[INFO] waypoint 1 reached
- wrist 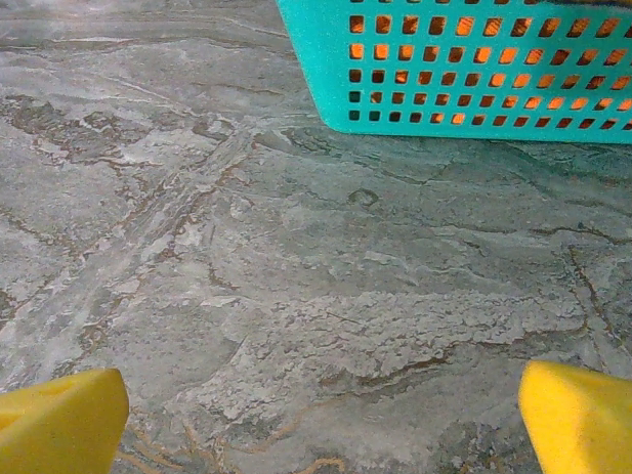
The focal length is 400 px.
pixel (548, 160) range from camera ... 21.2 cm
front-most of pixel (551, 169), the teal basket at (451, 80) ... the teal basket at (451, 80)
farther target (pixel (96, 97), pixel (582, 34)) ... pixel (96, 97)
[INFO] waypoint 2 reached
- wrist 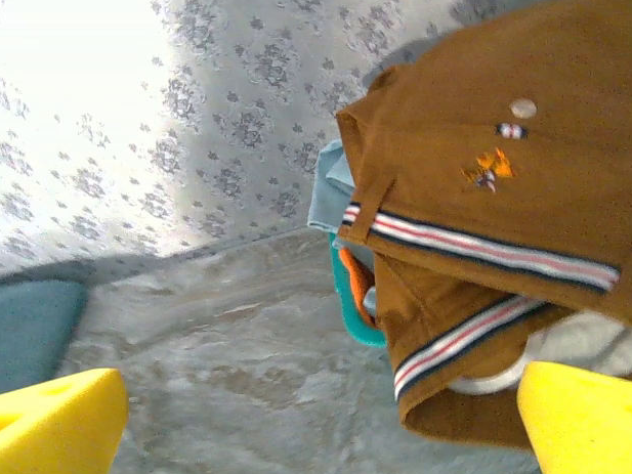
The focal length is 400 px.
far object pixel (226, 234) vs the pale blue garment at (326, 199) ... pixel (226, 234)
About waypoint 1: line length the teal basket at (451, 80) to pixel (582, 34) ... 5.0 cm
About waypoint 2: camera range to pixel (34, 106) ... 45.2 cm
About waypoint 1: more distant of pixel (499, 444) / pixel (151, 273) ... pixel (151, 273)
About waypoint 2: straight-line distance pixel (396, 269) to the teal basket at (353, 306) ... 8.4 cm
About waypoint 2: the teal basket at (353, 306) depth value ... 34.9 cm
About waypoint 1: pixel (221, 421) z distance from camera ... 14.1 cm
